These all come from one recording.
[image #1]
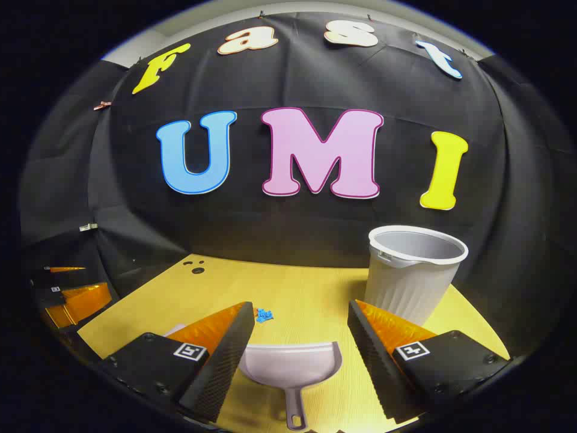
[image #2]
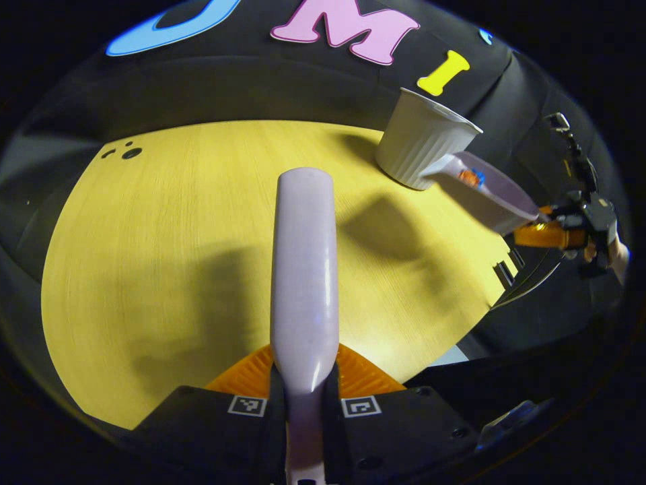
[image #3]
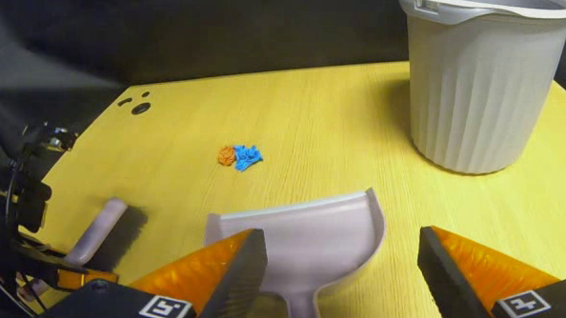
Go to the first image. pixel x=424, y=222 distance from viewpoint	53.9 cm
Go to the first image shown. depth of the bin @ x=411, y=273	25.9 cm
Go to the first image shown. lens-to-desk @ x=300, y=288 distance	55.2 cm
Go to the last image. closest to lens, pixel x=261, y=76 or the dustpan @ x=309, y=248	the dustpan @ x=309, y=248
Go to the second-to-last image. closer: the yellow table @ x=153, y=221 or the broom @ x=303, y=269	the broom
